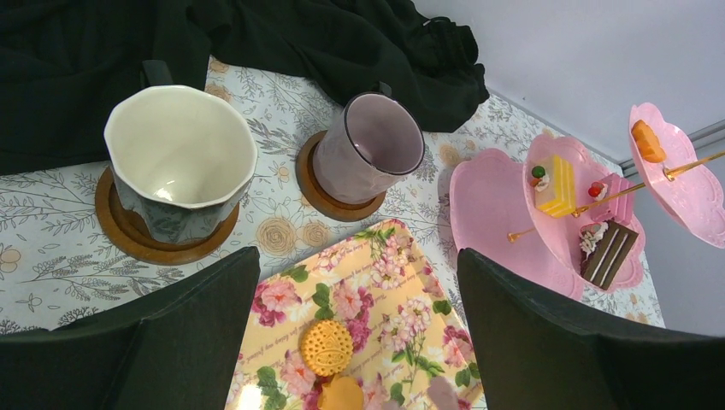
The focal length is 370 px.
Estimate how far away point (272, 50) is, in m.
0.409
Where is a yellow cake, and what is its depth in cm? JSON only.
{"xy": [555, 200], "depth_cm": 39.4}
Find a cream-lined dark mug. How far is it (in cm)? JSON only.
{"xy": [179, 141], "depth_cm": 27.4}
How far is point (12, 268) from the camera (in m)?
0.251
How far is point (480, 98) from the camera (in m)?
0.564
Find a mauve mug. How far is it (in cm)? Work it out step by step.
Location: (371, 147)
Opposite edges: (334, 198), (404, 107)
Size in the image = sqrt((404 - 334)**2 + (198 - 107)**2) = 115 px
Physical size ~ 11.6 cm
Distance = focal length * physical size / size in the image = 370 * 11.6 / 115 = 37.3 cm
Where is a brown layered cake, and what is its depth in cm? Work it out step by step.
Location: (608, 237)
Opposite edges: (585, 278), (615, 222)
Size in the image = sqrt((615 - 585)**2 + (278 - 222)**2) = 64 px
Physical size ~ 6.8 cm
Distance = focal length * physical size / size in the image = 370 * 6.8 / 64 = 39.3 cm
